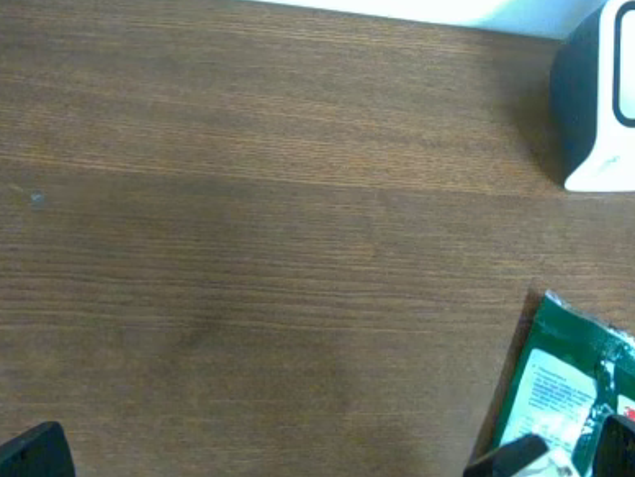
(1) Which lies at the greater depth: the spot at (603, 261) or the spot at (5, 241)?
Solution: The spot at (603, 261).
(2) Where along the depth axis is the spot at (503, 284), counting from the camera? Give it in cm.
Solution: 38.3 centimetres.
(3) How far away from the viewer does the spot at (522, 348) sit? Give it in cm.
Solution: 37.1 centimetres.
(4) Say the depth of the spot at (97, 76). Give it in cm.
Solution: 38.0 centimetres.
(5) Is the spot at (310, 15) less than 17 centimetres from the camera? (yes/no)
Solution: No.
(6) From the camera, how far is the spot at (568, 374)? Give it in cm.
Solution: 36.9 centimetres.
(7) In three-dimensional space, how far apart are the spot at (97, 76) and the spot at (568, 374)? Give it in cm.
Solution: 39.4 centimetres.
